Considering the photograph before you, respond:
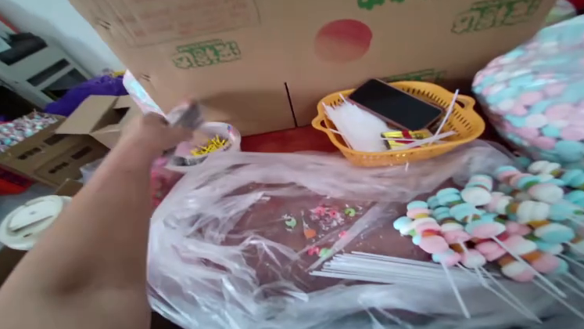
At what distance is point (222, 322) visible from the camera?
0.261m

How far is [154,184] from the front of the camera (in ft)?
1.348

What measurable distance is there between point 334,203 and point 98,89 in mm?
2082

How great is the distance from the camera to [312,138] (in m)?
0.555

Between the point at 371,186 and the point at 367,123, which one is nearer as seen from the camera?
the point at 371,186

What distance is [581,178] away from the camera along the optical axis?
30.7 cm

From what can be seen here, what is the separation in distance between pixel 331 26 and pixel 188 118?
0.299 m

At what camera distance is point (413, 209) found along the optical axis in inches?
13.37

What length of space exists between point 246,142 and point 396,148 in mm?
301

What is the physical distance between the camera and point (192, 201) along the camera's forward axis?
346 millimetres

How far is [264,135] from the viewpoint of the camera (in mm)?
557

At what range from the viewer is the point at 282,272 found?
1.055ft

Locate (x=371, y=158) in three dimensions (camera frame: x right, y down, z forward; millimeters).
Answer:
(142, -13, 444)

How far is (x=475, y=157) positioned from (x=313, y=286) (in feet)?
1.104

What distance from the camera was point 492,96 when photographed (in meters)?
0.403

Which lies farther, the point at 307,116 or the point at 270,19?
the point at 307,116

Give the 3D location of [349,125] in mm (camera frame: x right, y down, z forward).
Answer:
(105, -93, 458)

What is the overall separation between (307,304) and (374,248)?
130 millimetres

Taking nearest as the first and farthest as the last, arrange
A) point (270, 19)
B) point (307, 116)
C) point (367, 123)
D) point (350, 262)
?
point (350, 262)
point (270, 19)
point (367, 123)
point (307, 116)

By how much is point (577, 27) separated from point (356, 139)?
0.437m

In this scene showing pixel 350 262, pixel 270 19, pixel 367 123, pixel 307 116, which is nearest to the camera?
pixel 350 262

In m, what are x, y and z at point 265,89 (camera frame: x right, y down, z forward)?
(-0.049, -0.184, 0.477)
